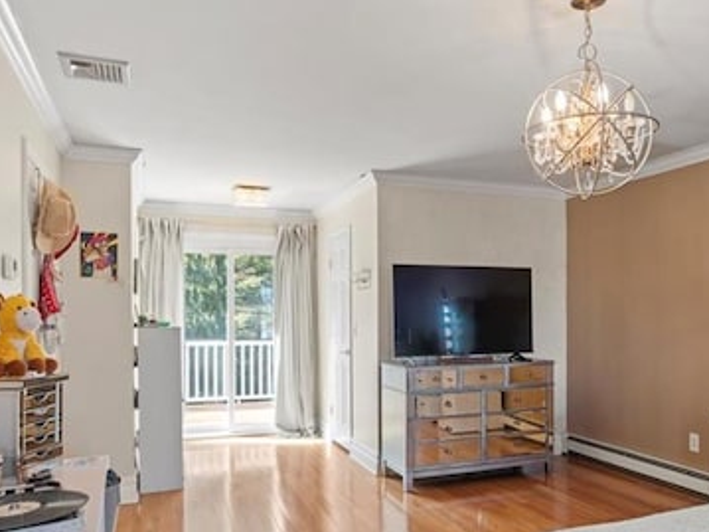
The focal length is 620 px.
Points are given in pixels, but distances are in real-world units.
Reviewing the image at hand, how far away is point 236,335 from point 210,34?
4.60 m

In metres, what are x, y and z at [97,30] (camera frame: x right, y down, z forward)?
(-0.97, -0.90, 2.59)

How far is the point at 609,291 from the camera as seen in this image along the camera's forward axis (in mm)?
4871

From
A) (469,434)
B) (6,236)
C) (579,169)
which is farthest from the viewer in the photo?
(469,434)

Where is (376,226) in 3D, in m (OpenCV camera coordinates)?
(0.19, -0.31, 5.00)

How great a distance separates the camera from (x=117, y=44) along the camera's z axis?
107 inches

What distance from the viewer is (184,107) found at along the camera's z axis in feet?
11.5

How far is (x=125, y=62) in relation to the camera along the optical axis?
2.89 metres

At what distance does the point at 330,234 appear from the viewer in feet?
20.5

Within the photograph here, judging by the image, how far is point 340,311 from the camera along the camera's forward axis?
5881mm

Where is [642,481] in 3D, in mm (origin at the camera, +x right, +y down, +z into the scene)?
(2121, 1584, 4275)

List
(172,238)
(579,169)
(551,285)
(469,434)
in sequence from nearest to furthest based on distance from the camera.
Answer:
(579,169), (469,434), (551,285), (172,238)

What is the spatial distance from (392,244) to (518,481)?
2.09 metres

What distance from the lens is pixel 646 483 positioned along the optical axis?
422 centimetres

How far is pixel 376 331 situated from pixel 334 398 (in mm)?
1365

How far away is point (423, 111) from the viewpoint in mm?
3443

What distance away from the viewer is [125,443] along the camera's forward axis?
4.29 meters

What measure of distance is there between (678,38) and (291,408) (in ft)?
16.8

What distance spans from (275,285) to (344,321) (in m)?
1.16

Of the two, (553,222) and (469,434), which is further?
(553,222)

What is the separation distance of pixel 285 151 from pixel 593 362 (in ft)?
9.94

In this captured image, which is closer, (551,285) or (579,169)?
(579,169)
